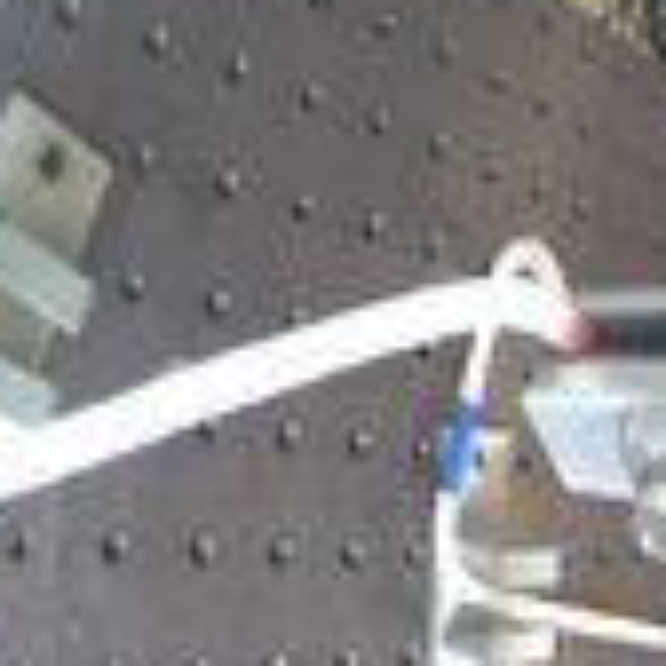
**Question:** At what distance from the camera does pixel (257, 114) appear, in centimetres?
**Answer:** 23.7 cm

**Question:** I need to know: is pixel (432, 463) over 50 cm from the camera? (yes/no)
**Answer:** no

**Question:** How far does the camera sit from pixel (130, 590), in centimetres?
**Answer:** 21.3 cm

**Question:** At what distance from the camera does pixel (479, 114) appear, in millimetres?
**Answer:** 288 mm

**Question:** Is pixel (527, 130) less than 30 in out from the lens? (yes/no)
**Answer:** yes

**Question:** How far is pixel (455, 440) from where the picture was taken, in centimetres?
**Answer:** 26.7 cm

